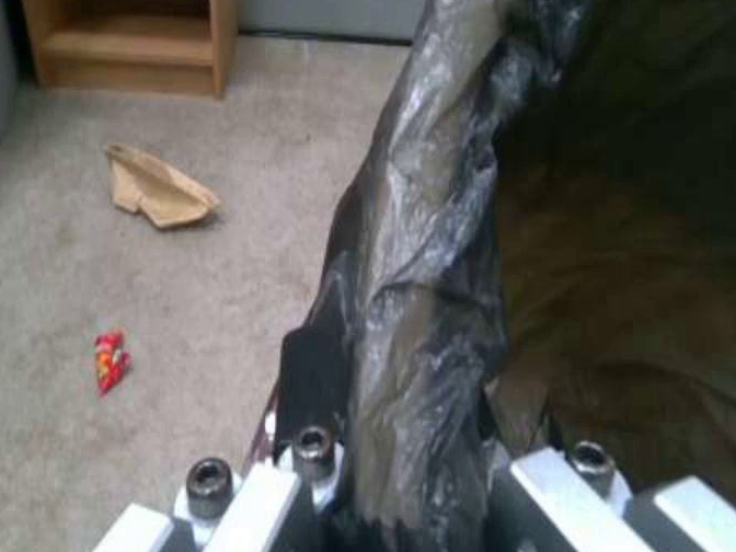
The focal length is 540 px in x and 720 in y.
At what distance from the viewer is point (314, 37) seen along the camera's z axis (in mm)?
1293

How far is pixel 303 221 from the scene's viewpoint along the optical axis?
83.9 cm

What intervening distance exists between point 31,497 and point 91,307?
21.6 centimetres

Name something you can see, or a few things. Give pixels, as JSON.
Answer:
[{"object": "dark bag liner", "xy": [416, 313]}]

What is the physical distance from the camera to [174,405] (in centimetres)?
59.8

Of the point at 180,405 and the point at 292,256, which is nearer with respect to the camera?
the point at 180,405

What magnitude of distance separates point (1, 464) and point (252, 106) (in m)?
0.685

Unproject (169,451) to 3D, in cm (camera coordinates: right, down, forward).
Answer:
(-21.6, 14.3, 56.0)

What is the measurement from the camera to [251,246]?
30.99 inches

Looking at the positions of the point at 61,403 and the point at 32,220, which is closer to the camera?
the point at 61,403

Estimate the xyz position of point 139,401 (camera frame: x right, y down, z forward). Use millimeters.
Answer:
(-264, 109, 595)

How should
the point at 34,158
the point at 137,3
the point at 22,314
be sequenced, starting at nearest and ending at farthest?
the point at 22,314
the point at 34,158
the point at 137,3

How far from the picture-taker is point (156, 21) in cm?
113.7

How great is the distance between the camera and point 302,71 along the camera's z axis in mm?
1174

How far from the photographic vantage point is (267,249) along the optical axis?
787mm

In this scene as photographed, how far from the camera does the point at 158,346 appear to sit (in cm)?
64.7

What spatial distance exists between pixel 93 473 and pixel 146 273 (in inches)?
9.91

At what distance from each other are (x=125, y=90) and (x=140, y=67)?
0.046 metres
